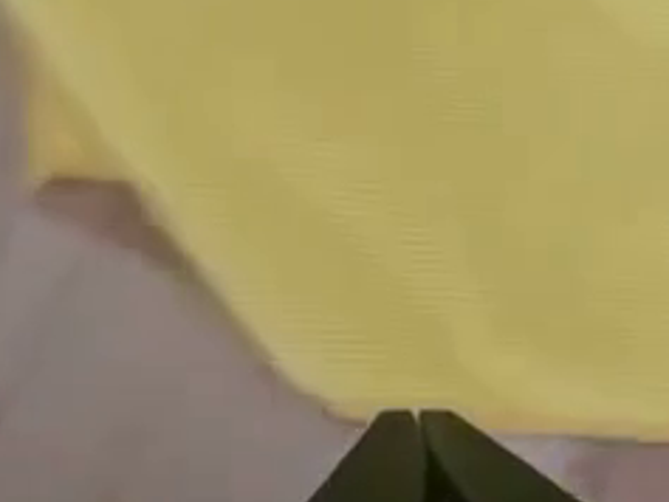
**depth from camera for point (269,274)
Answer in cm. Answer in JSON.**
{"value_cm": 20.8}

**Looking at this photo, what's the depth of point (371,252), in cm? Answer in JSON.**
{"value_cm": 21.3}

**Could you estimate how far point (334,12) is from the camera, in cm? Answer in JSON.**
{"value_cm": 22.6}

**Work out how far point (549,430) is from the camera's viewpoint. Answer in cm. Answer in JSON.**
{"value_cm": 21.0}

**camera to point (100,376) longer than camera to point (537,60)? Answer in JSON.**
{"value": false}

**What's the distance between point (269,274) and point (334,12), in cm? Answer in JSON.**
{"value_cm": 6.7}

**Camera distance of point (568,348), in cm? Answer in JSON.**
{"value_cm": 21.5}

